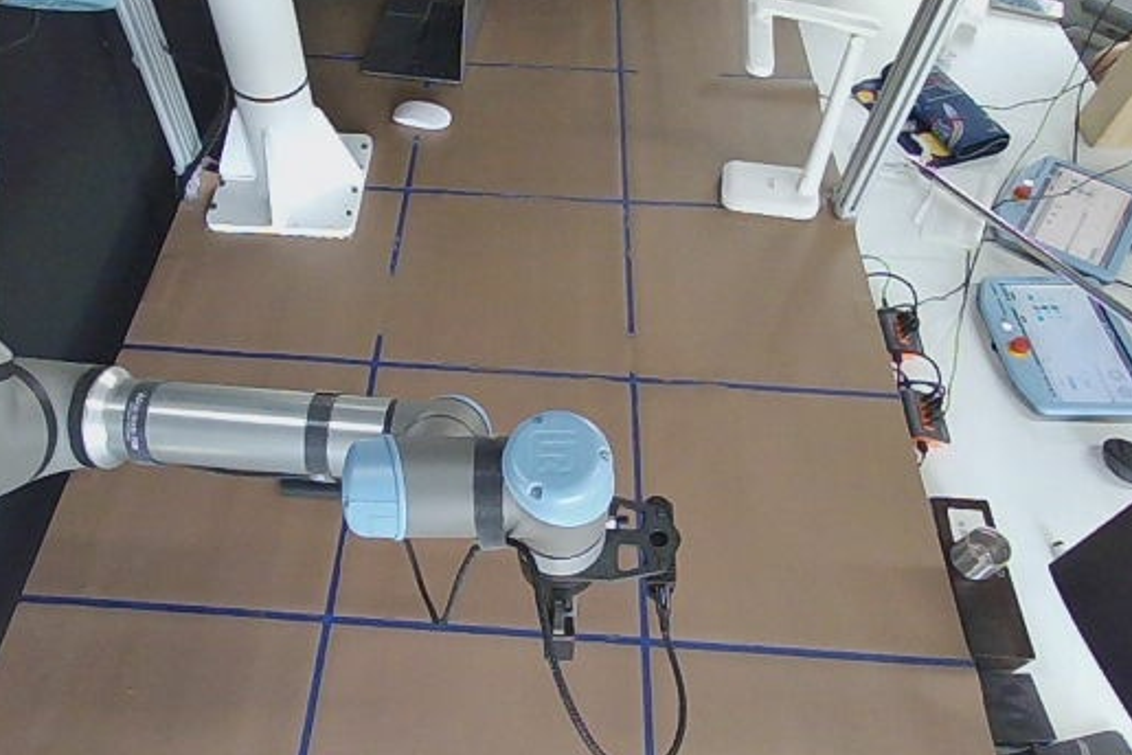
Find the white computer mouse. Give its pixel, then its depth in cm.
(420, 115), 157.7 cm
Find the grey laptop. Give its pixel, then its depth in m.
(422, 40), 1.747 m
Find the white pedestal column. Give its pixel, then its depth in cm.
(286, 167), 137.8 cm
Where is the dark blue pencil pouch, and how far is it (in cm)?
(946, 121), 172.0 cm
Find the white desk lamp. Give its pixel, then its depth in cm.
(753, 187), 145.6 cm
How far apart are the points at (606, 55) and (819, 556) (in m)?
1.157
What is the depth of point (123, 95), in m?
1.391
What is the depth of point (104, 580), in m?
1.058
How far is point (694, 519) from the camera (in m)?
1.106
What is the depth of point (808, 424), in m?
1.192
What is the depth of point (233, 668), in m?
0.990
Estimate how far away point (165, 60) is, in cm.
128.3
